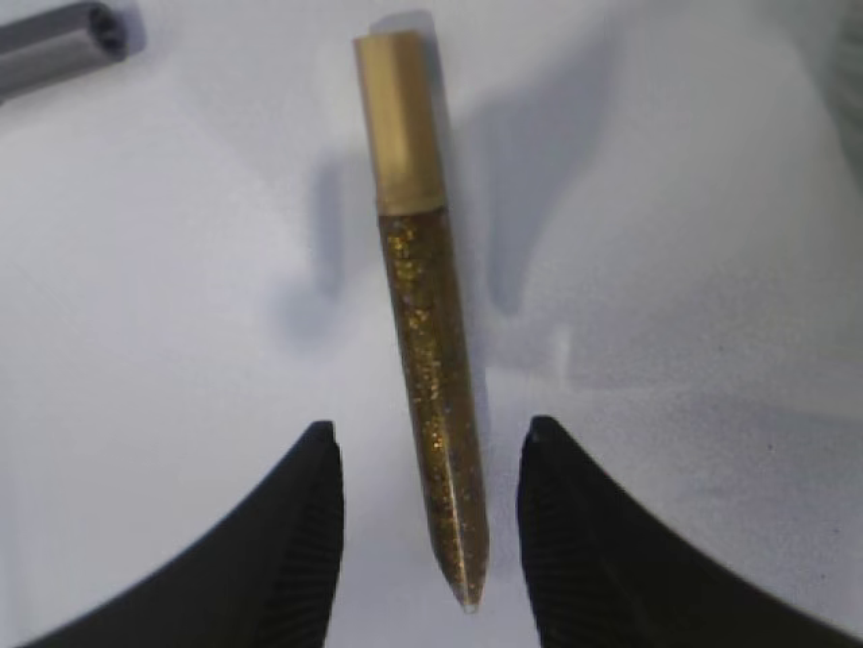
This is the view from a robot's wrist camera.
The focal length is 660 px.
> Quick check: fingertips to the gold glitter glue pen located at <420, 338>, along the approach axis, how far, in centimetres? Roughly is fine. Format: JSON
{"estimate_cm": 2}
